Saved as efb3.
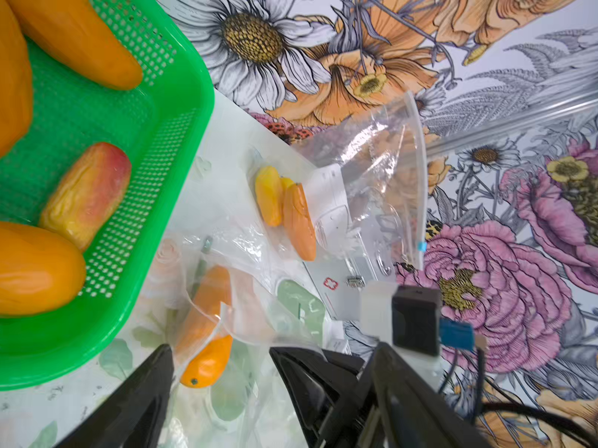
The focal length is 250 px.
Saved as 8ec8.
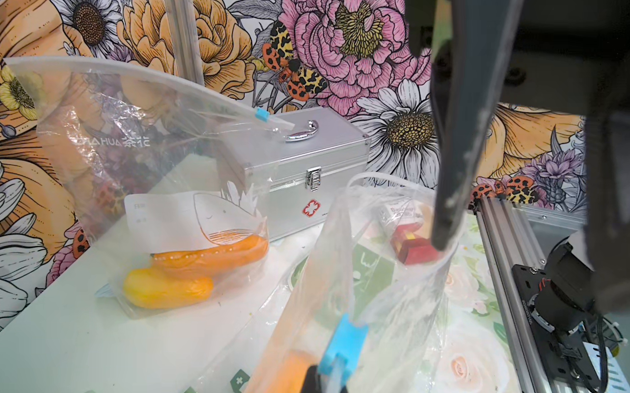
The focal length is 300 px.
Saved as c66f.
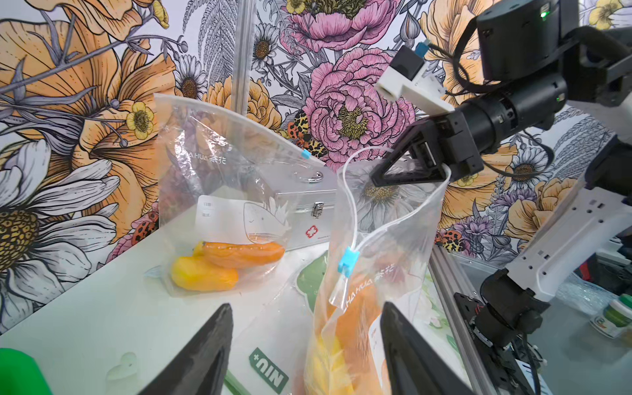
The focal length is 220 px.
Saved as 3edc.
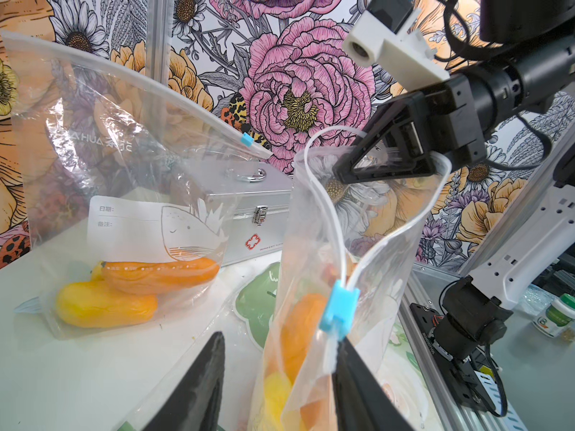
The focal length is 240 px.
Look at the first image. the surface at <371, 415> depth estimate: 18.2 cm.
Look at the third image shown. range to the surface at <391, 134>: 67.8 cm.
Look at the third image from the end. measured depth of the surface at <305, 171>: 52.8 cm.
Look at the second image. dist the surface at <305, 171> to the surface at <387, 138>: 28.3 cm.
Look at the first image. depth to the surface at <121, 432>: 6.2 cm.
